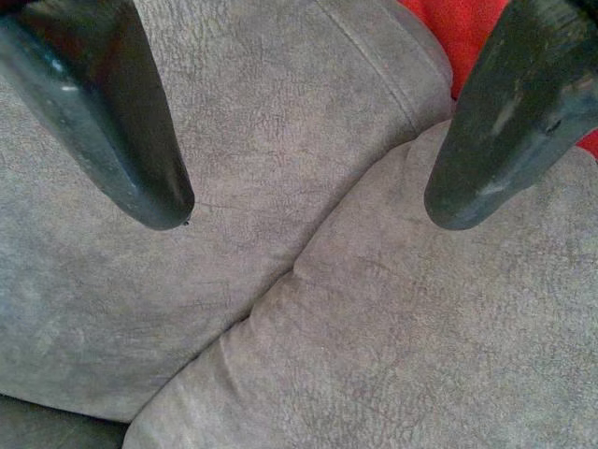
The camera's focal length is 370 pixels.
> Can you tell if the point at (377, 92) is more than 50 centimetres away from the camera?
nope
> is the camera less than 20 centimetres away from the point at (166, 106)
yep
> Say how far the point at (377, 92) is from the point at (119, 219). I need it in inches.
About 7.1 inches, straight-line.
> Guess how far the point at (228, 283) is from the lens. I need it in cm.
Close to 28.0 centimetres.
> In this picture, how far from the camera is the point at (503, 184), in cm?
The camera is 7.2 centimetres from the point at (503, 184).
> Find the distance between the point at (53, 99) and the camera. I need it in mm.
The camera is 54 millimetres from the point at (53, 99).
